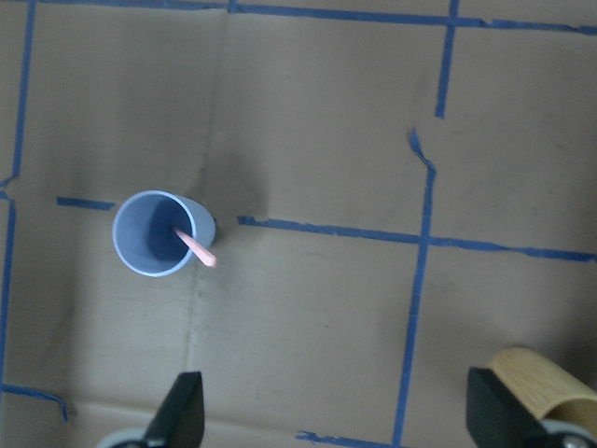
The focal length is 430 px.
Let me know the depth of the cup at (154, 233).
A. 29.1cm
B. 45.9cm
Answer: B.
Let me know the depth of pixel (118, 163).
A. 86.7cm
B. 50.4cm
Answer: B.
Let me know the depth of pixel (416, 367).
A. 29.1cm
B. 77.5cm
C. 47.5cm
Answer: C.
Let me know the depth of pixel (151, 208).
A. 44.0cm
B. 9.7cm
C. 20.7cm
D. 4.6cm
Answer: A.
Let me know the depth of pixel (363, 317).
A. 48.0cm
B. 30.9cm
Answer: A.
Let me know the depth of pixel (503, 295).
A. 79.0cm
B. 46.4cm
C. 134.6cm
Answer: B.
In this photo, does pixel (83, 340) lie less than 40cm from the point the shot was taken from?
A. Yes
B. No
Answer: B.
